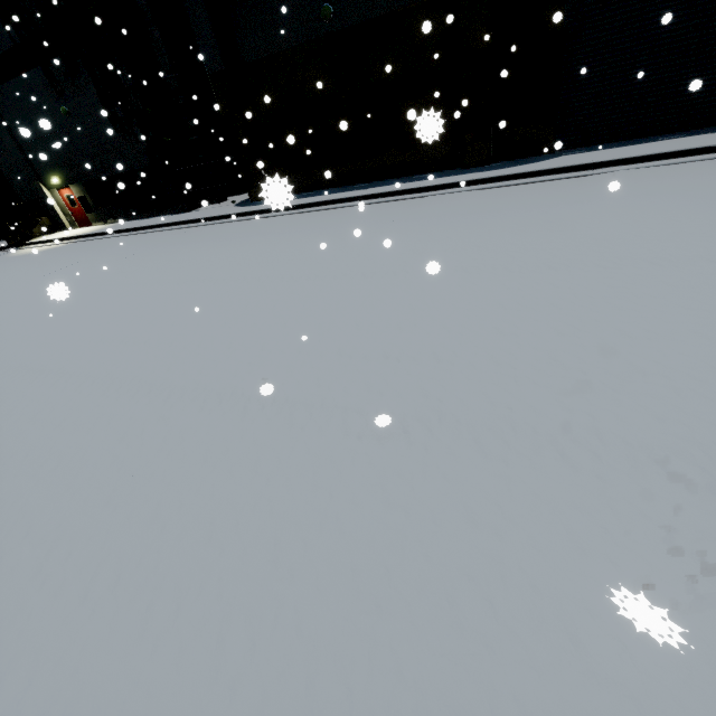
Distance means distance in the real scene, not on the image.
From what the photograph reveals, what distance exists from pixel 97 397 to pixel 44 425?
25.8 inches

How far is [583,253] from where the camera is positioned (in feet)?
19.1

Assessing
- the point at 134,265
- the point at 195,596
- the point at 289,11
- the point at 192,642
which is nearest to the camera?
the point at 192,642

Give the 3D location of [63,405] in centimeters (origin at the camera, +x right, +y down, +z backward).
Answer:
(-413, 67, -502)

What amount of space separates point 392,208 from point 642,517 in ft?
35.2

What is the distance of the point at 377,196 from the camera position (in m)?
12.8

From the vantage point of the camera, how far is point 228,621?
2.29 metres

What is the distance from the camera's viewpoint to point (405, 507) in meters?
2.70

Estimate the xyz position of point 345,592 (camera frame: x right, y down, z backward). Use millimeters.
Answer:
(-83, 1505, -2299)

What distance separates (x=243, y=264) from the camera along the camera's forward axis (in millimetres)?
9297

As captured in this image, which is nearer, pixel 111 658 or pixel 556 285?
pixel 111 658

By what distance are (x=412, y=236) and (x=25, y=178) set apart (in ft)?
90.9

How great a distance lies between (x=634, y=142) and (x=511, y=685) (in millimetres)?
14835

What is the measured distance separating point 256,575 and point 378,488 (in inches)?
42.0

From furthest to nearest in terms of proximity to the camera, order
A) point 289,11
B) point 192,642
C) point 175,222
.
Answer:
1. point 175,222
2. point 289,11
3. point 192,642

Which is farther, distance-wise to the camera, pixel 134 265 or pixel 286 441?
pixel 134 265

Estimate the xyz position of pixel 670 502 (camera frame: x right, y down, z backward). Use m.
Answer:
(2.06, 0.95, -2.35)

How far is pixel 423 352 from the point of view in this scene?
14.3 feet

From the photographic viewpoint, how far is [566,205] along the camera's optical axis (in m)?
8.12

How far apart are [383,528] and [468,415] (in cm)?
133

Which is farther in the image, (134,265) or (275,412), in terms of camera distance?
(134,265)

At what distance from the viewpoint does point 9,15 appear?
54.1 feet

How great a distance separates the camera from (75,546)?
3000 mm
